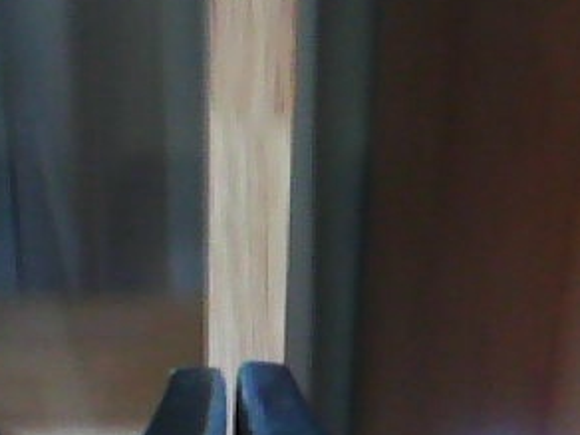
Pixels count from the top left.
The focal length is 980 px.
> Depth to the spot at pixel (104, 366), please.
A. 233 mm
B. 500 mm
B
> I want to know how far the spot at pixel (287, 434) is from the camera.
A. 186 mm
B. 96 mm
B
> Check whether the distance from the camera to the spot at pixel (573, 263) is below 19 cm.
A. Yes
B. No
B
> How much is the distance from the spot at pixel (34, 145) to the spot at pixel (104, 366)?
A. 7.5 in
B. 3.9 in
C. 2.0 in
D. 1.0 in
A
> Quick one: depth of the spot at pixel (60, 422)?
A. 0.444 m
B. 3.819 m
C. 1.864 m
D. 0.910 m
A
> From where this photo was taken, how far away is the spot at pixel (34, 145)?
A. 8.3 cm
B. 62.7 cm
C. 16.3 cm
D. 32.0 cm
B
